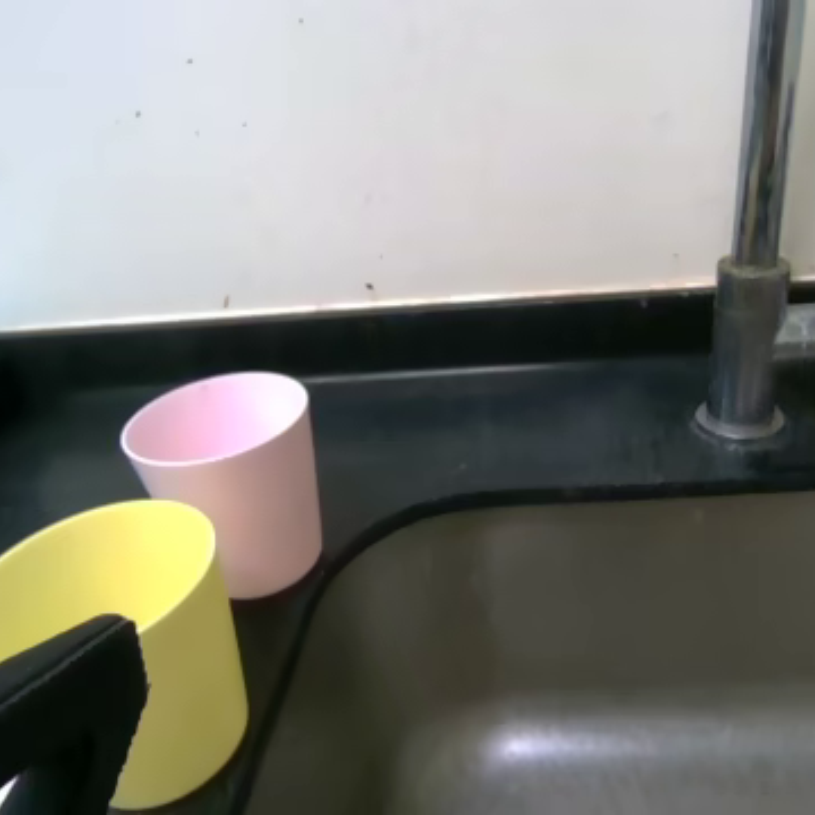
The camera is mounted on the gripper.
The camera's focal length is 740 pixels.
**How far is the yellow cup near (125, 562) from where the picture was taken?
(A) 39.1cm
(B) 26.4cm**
(B)

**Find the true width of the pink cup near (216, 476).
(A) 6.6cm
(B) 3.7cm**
(A)

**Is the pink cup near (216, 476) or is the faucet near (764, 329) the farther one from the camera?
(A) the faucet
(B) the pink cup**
(A)

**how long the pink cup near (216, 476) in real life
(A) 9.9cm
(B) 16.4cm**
(A)

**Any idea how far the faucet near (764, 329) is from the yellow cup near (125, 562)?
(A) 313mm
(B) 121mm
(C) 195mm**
(A)

